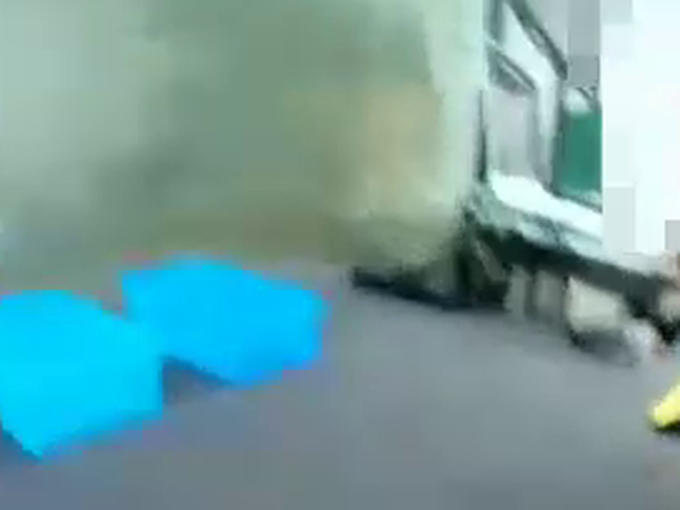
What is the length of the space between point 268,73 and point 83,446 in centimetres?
61.1

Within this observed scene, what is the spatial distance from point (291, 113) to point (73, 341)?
1.796ft

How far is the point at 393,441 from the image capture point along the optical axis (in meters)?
0.359

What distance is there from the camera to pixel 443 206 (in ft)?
4.229

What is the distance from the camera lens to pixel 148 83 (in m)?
0.603

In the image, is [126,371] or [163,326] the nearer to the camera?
[126,371]

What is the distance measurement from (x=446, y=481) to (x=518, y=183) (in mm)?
634

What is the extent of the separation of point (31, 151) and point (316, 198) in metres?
0.494

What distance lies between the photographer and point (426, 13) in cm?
107.5

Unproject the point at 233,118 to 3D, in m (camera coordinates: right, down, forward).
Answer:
(-0.145, -0.195, 0.724)

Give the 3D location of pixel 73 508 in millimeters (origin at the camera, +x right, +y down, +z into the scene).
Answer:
(-143, 132, 235)

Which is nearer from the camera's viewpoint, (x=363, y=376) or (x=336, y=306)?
(x=363, y=376)

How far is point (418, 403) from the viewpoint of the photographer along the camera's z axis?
0.425 m

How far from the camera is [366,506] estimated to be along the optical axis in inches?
11.01

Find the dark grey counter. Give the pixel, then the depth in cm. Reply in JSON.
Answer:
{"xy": [483, 471], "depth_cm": 33.1}

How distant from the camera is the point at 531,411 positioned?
434 mm

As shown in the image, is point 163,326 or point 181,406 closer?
point 181,406

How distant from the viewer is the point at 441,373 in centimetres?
49.3
